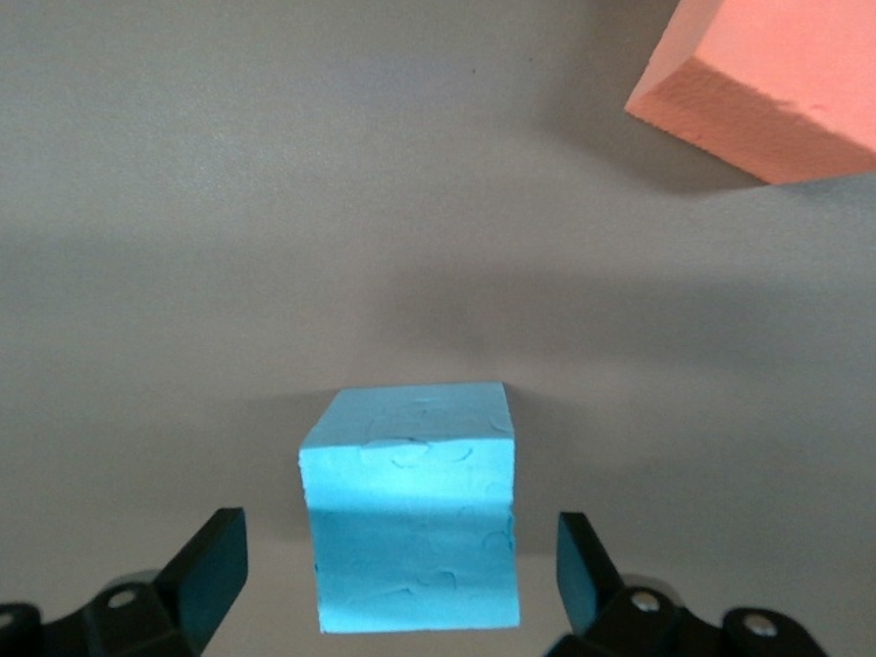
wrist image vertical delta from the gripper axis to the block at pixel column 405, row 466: 2.3 cm up
